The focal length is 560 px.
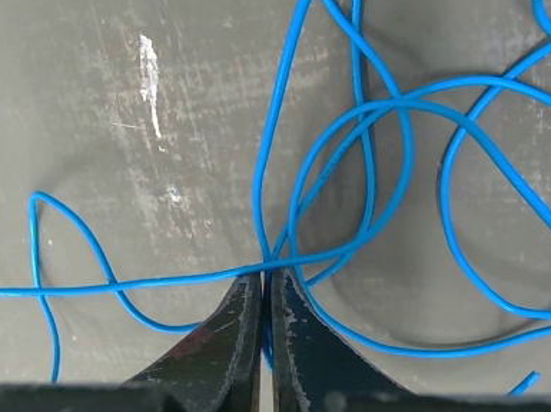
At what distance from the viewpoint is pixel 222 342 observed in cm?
9.4

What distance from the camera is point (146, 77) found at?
0.145 metres

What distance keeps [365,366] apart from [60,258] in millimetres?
128

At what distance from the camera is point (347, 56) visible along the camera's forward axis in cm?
12.8

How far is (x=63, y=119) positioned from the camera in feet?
0.518

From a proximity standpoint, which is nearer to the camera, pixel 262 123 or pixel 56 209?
pixel 262 123

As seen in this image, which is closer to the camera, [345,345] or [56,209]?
[345,345]

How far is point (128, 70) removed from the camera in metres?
0.146

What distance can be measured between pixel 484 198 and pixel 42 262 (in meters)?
0.138

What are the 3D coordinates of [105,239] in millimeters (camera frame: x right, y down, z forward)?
(-52, 10, 173)

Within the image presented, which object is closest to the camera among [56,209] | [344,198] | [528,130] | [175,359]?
[175,359]

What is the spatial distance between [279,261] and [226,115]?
1.57 inches

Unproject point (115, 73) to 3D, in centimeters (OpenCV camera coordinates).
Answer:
(-4.2, -3.5, 14.7)

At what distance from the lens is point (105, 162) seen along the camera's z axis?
160 millimetres

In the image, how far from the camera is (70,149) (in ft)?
0.531

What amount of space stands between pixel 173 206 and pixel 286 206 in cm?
3.4

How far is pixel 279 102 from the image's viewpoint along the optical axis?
136 millimetres

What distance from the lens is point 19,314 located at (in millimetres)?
200

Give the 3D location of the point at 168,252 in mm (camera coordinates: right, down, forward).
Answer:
(-32, 14, 168)

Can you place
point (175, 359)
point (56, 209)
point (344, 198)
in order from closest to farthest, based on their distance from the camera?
1. point (175, 359)
2. point (344, 198)
3. point (56, 209)

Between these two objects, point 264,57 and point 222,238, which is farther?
point 222,238

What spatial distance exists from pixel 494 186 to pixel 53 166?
12.3 cm

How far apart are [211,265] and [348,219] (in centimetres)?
4.5
